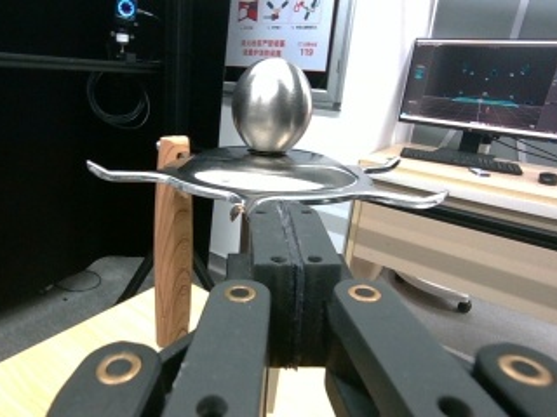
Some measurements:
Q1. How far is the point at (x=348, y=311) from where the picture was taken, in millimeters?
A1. 65

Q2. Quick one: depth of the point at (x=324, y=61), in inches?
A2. 57.4

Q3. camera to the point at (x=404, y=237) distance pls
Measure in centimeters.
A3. 150.4

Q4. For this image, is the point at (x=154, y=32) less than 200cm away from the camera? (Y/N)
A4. Y

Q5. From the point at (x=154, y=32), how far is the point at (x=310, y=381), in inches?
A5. 56.1

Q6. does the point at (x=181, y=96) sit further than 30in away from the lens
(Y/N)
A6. Y

